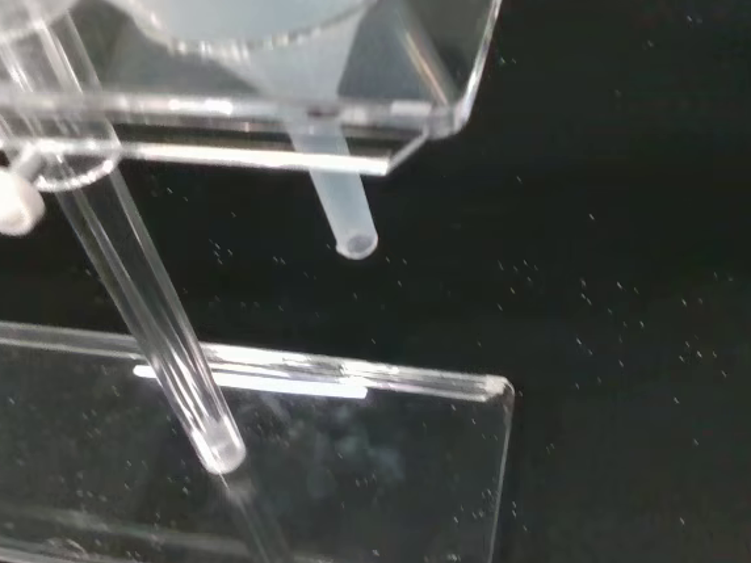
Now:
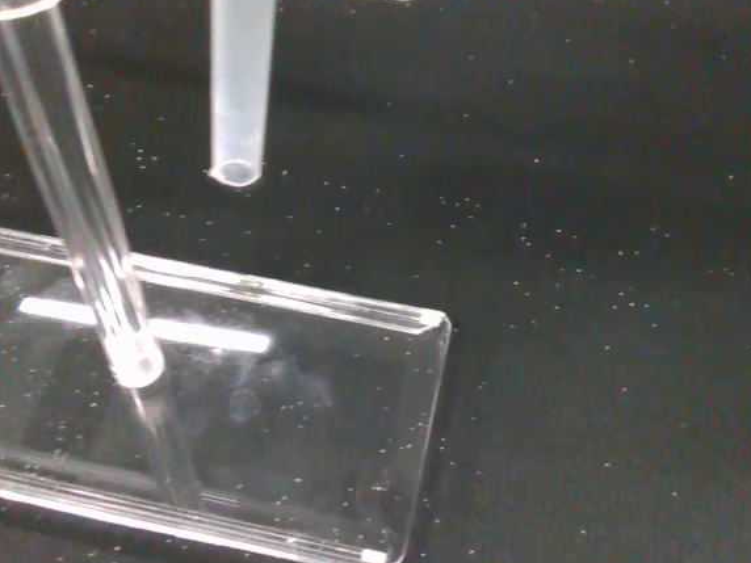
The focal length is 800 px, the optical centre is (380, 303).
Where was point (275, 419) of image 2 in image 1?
[350, 494]
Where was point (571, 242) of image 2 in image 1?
[632, 295]
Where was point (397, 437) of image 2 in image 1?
[468, 506]
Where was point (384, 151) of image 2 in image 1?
[441, 223]
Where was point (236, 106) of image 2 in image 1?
moved
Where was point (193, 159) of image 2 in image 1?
[265, 249]
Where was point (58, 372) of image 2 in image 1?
[152, 462]
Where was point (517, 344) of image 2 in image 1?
[584, 403]
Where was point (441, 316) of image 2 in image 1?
[504, 382]
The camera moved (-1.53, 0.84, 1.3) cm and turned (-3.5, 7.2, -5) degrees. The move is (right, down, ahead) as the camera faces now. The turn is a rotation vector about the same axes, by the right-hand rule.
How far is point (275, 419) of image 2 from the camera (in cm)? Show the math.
Match in image 1: (350, 494)
Lens distortion: small
With the camera's turn undone = (350, 494) rotated by (3.5, -7.2, 5) degrees = (235, 438)
Shift in x = 235 - 275 = -40 px
Pixels from centre = 235 - 380 = -145 px
Depth = (focal length · move right - pixels from centre · move ahead) / shift = (800 · (-1.53) - (-145) · 1.3) / (-40) = (-1224 - (-188.5)) / (-40) = -1035.5 / (-40) = 25.9 cm
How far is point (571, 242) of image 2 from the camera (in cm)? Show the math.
Match in image 1: (632, 295)
Lens distortion: small
With the camera's turn undone = (632, 295) rotated by (3.5, -7.2, 5) degrees = (527, 264)
Shift in x = 527 - 571 = -44 px
Pixels from centre = 527 - 380 = 147 px
Depth = (focal length · move right - pixels from centre · move ahead) / shift = (800 · (-1.53) - 147 · 1.3) / (-44) = (-1224 - 191.1) / (-44) = -1415.1 / (-44) = 32.2 cm
